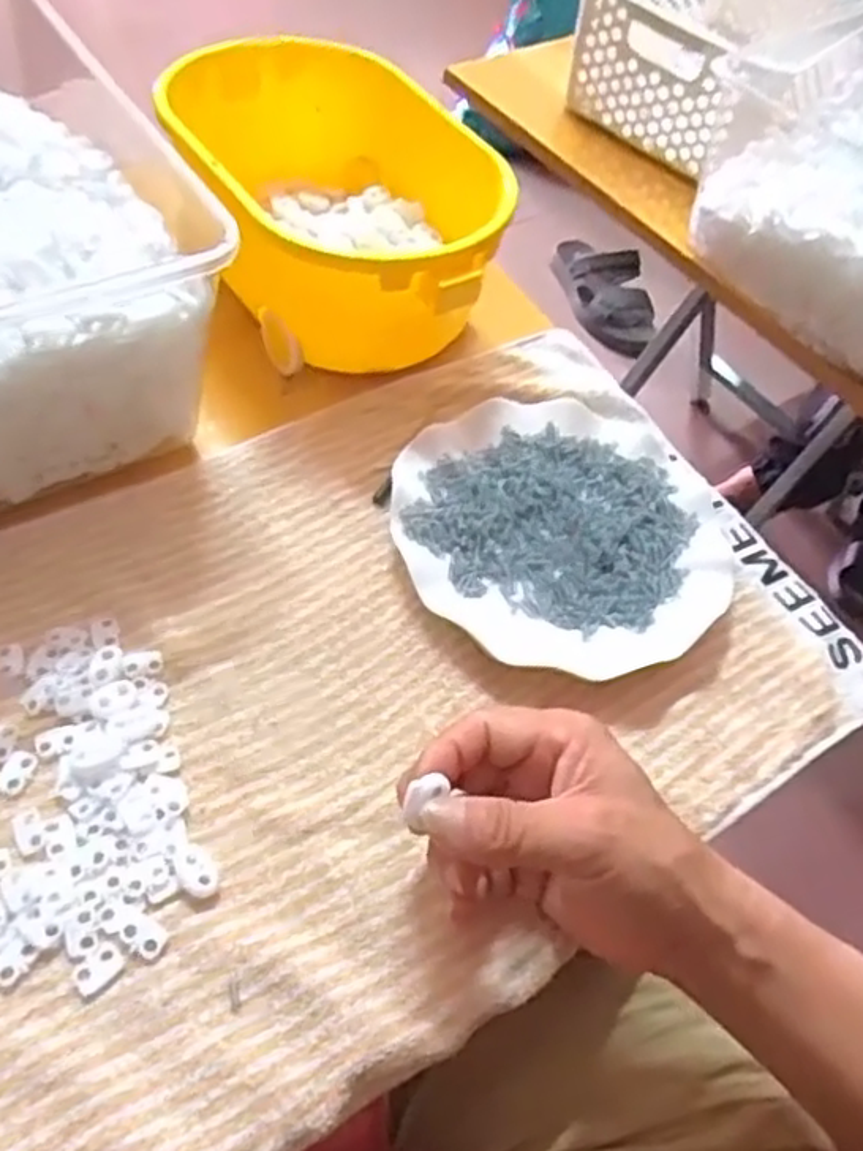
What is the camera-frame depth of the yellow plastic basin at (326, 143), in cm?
57.3
